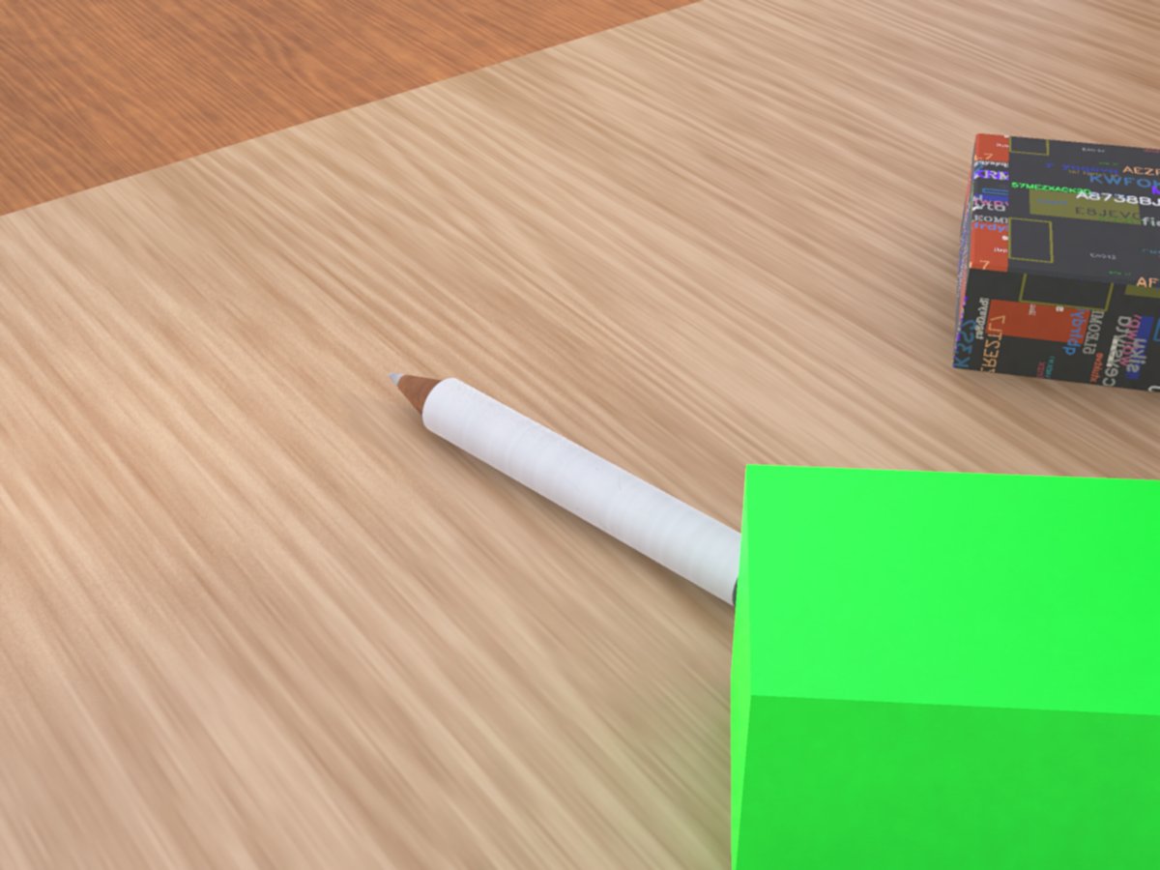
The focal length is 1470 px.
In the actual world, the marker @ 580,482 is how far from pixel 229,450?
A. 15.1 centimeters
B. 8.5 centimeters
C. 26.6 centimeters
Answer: B.
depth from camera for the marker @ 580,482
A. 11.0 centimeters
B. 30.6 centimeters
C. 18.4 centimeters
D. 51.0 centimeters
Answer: B.
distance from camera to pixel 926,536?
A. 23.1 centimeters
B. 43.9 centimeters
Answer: A.
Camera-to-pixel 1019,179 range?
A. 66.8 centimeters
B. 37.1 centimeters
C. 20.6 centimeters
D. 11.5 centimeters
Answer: B.
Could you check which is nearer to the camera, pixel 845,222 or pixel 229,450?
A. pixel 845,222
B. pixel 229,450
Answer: B.
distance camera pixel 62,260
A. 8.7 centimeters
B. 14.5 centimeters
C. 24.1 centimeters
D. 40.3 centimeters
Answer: D.
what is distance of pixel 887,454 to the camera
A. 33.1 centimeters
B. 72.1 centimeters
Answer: A.
